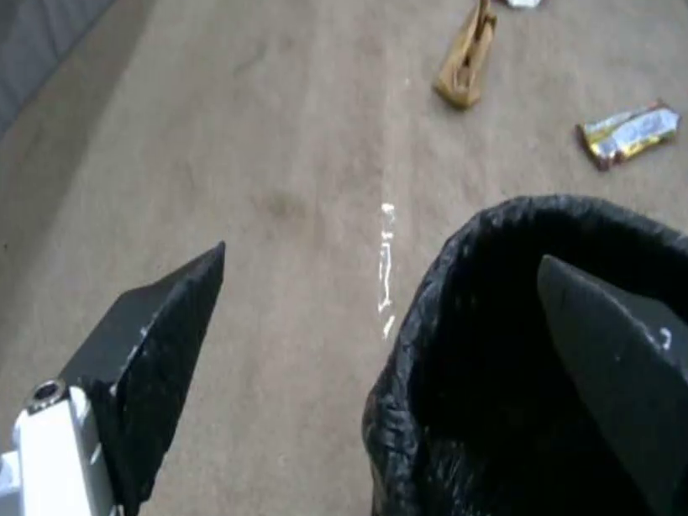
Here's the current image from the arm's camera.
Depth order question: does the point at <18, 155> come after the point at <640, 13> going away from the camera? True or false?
false
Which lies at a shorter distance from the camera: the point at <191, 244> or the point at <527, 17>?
the point at <191, 244>
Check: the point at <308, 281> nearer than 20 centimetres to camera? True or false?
false
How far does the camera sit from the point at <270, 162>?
about 63.5 centimetres
